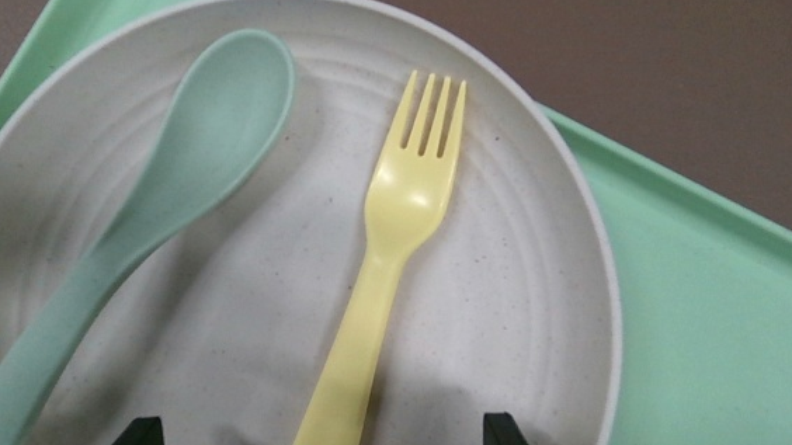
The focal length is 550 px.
**Question:** With col = int(2 * x / width), which index would the plate at pixel (x=212, y=341) get, column 1 or column 0?
**Answer:** Column 0.

**Question:** If the tray at pixel (x=712, y=423) were slid straight up to the top edge of the photo, would it still be in the right half?
**Answer:** Yes.

